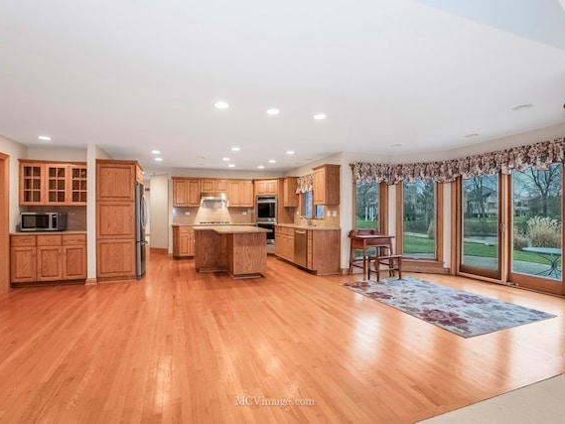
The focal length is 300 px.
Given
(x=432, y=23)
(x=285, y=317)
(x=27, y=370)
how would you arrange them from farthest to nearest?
(x=285, y=317)
(x=27, y=370)
(x=432, y=23)

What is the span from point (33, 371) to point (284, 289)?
3289 millimetres

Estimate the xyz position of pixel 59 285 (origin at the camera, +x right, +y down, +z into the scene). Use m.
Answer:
(-3.89, 1.28, 5.13)

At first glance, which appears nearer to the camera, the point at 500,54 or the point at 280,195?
the point at 500,54

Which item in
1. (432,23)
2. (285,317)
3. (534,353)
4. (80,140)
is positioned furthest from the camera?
(80,140)

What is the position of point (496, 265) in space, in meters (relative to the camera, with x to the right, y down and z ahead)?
(3.84, 0.96, 5.49)

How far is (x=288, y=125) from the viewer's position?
430 cm

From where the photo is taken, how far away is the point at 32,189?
5300 mm

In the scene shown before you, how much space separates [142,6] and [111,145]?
14.4 ft

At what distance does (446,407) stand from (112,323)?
3298 mm

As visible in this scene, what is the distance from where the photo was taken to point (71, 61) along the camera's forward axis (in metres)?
2.37

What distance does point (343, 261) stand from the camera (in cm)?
623

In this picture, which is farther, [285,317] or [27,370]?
[285,317]

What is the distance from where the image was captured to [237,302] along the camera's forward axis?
4.20m

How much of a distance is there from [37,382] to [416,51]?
3.75 meters

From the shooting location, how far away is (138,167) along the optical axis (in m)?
5.73

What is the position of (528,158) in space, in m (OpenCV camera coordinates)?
(3.79, -0.82, 4.74)

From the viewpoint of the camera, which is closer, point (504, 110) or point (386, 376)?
point (386, 376)

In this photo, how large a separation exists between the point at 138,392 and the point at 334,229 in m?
4.68

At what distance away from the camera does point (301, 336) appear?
121 inches

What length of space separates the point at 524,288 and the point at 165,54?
6090 mm

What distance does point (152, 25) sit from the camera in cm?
192

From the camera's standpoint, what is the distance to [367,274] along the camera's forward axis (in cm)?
584
